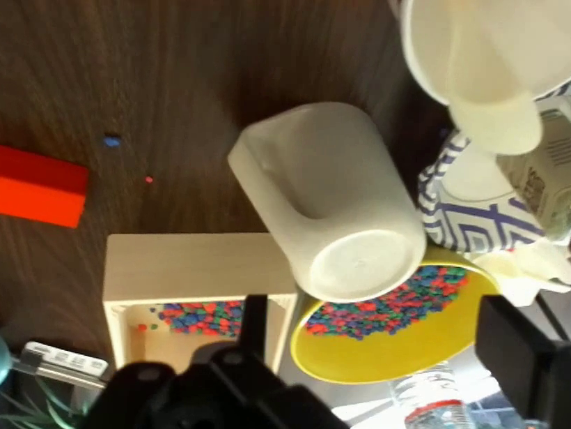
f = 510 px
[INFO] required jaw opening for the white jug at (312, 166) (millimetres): 85
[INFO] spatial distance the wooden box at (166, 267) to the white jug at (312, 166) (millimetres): 143
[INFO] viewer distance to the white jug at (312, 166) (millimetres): 292
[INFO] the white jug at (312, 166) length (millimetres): 127
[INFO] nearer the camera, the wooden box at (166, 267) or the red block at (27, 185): red block
